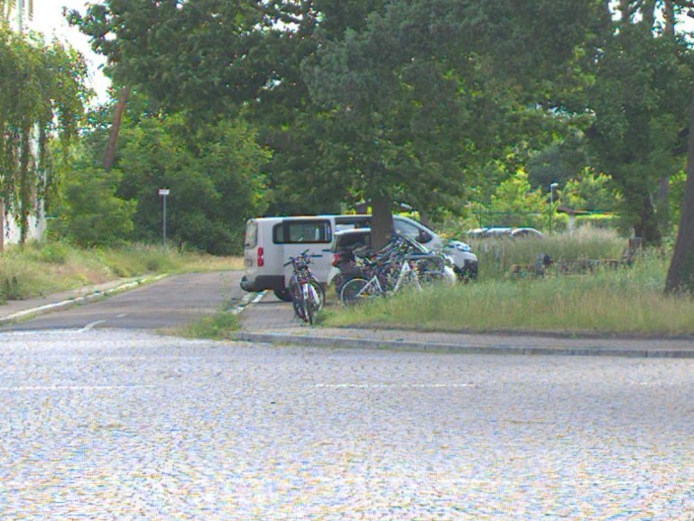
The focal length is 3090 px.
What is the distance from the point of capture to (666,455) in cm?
2030

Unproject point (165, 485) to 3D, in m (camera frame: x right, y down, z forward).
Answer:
(-1.06, 1.31, 18.13)

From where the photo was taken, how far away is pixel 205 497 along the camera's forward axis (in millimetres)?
17235

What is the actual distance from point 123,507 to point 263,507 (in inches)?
32.3

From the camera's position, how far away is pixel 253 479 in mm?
18394

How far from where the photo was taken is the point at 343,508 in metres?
16.5

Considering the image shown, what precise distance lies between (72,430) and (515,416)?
3671 millimetres

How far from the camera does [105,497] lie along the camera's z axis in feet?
57.1

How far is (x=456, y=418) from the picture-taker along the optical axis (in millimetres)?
24173

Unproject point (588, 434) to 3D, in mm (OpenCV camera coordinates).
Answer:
(1730, 1240, 22129)

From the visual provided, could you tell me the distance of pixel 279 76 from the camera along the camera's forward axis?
5926 cm

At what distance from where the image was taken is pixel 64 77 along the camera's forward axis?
2705 inches

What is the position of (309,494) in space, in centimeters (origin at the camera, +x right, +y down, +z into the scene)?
(-21, 131, 1739)

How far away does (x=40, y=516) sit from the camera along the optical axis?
1631 centimetres

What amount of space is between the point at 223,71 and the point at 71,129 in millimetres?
14370
